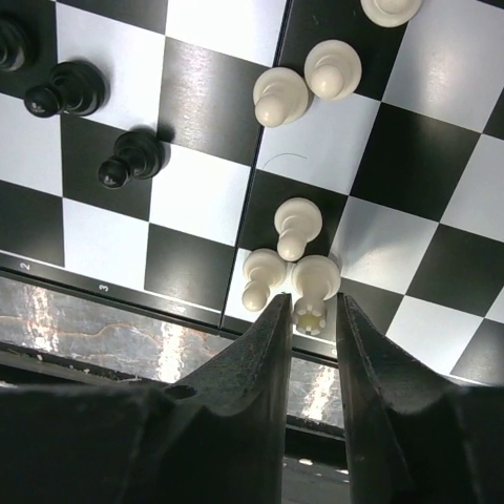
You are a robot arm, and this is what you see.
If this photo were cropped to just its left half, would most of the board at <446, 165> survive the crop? No
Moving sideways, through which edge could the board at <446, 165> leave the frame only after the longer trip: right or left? Left
